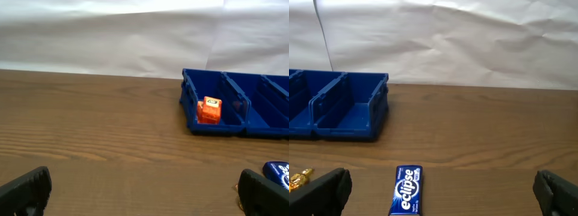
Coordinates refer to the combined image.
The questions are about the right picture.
### How far into the scene is the spot at pixel (456, 47), counting from the camera, in centimetres? Leave out the unit.
56

### How far into the scene is the spot at pixel (356, 136), counting from the camera, in centimetres? Leave out the unit.
36

### How far into the scene is the spot at pixel (452, 160), counting from the camera, in centimetres? Leave out the unit.
34

### How far into the scene is the spot at pixel (470, 189), counting from the camera, in centimetres? Leave out the unit.
29

### How far into the scene is the spot at pixel (329, 41), counting from the camera, in centimetres? Leave out the unit.
55

### How far into the scene is the spot at pixel (490, 115), counting from the camera, in centimetres? Leave out the unit.
48

### Let me know the depth of the spot at pixel (505, 171). Give it in centimetres. Leave out the unit.
32

